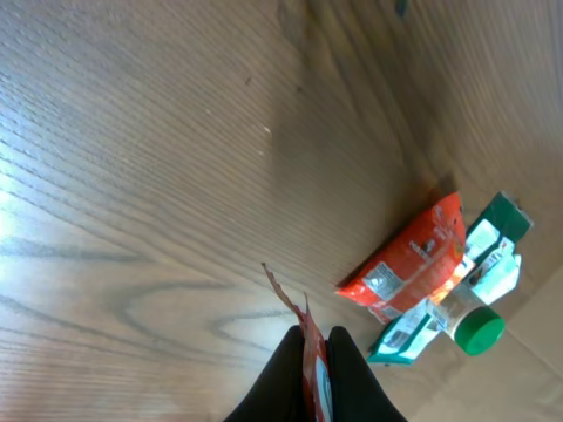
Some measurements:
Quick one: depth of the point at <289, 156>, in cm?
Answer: 29.2 centimetres
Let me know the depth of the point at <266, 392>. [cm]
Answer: 6.3 centimetres
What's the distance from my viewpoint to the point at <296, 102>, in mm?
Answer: 268 millimetres
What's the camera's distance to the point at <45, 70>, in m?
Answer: 0.197 metres
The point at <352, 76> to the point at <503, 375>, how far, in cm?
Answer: 78.7 centimetres
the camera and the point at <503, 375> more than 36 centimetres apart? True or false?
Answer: True
